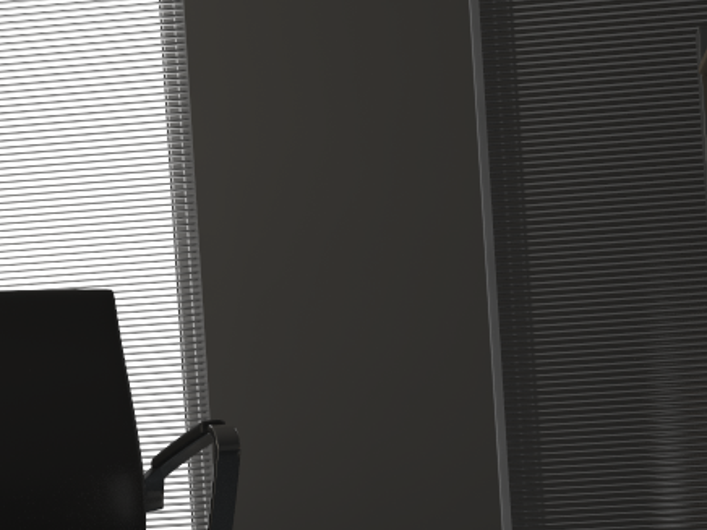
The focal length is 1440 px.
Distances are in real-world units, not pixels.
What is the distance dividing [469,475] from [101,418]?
1565mm

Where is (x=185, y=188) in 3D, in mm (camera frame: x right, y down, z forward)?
(-477, -214, 4195)

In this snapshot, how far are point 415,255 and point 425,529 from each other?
0.76m

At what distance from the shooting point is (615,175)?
4.03 meters

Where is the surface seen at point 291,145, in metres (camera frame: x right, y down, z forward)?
(-0.17, -0.33, 4.10)

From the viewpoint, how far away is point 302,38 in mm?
4122

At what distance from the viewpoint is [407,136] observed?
4.05 metres

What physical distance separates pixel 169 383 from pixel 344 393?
581 millimetres

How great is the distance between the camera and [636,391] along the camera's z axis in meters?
3.97

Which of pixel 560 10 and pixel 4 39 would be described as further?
pixel 4 39

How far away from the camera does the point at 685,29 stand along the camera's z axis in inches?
159

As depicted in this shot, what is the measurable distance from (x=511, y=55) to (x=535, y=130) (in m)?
0.22

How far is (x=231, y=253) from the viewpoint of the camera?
13.4ft

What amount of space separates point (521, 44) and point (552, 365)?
91 centimetres

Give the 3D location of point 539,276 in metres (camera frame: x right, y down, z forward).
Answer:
(0.52, 0.03, 4.04)

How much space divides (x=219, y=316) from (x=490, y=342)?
77 cm

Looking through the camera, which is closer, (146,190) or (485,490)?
(485,490)

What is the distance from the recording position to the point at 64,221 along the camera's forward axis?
4364 millimetres

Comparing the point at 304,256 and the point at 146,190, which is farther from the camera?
the point at 146,190

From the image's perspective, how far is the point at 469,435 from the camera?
3.96 meters

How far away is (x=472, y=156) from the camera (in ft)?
13.2
